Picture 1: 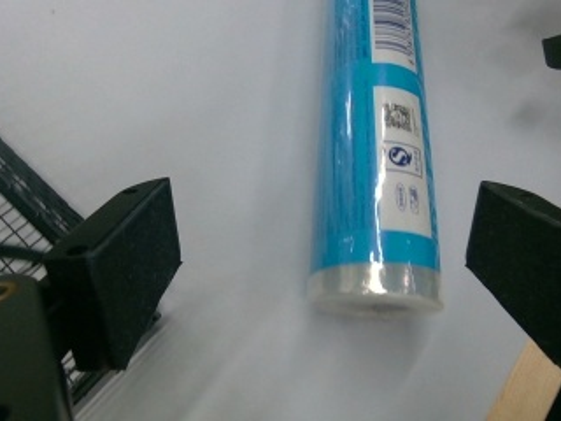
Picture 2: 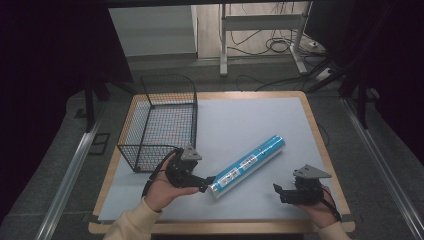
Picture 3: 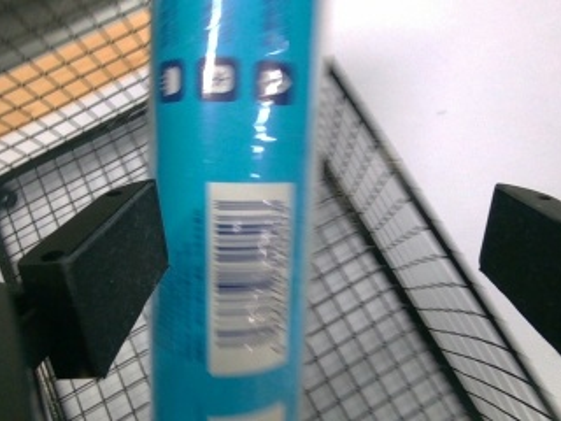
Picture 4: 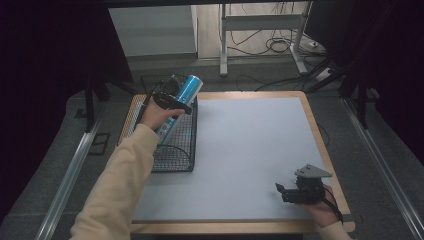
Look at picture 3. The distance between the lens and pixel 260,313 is 124 mm.
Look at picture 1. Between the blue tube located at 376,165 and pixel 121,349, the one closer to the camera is pixel 121,349.
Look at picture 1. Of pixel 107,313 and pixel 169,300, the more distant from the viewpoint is pixel 169,300.
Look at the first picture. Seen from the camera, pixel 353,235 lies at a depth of 159 mm.
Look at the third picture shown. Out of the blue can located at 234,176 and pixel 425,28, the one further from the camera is pixel 425,28.
